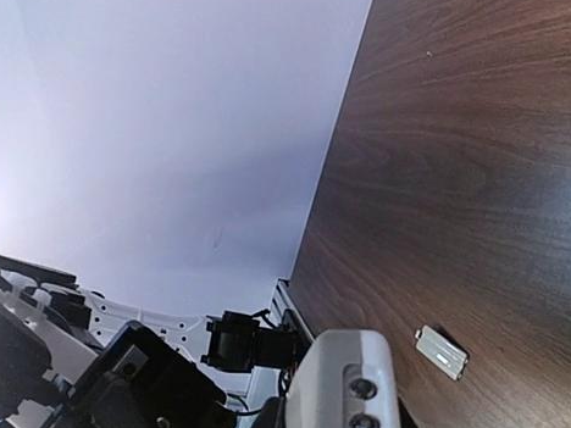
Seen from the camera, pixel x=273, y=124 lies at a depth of 0.757 metres.
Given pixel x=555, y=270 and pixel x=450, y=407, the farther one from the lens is pixel x=450, y=407.
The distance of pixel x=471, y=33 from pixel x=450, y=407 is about 0.356 metres.
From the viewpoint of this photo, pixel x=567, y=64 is 0.237 metres away.
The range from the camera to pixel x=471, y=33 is 0.367 metres.
